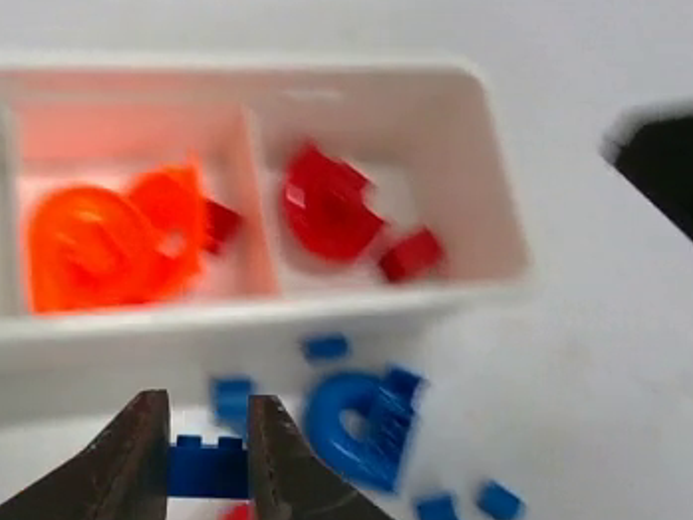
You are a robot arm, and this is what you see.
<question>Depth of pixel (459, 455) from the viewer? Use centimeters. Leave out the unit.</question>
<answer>31.3</answer>
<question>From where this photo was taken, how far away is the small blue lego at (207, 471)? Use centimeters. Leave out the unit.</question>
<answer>14.1</answer>
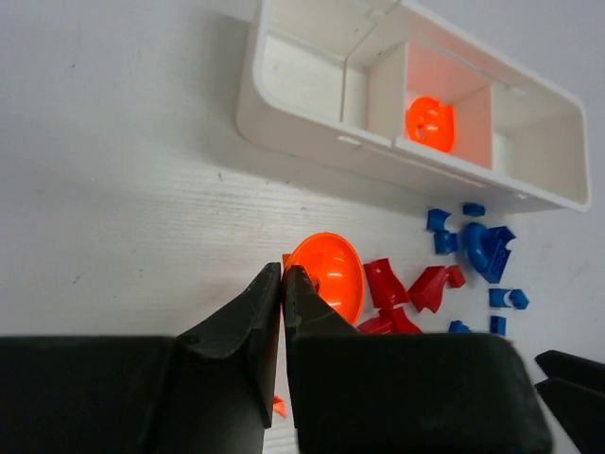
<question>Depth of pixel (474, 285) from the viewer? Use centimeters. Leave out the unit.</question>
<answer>30.5</answer>
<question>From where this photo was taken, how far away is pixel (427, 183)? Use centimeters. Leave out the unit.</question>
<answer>26.4</answer>
